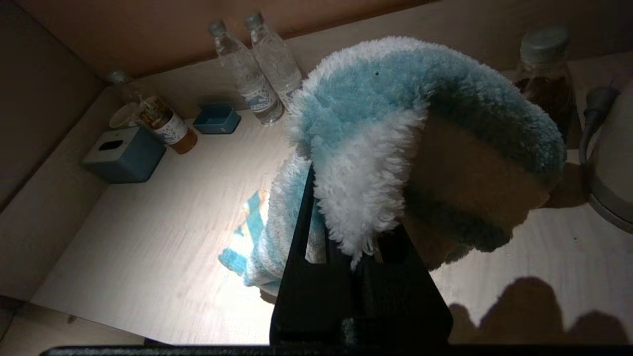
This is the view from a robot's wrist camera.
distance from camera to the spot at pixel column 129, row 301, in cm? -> 59.4 cm
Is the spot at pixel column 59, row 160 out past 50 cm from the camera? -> yep
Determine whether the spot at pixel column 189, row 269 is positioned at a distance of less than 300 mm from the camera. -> nope
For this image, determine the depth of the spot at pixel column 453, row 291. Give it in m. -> 0.388 m
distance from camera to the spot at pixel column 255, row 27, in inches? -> 21.6 in
